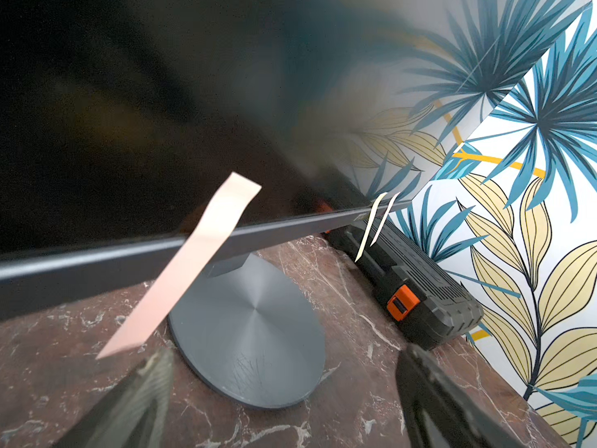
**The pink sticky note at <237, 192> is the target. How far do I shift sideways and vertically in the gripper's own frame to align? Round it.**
Move the gripper 0.02 m to the left and 0.05 m up.

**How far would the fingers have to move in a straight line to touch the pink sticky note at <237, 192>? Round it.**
The gap is 0.06 m.

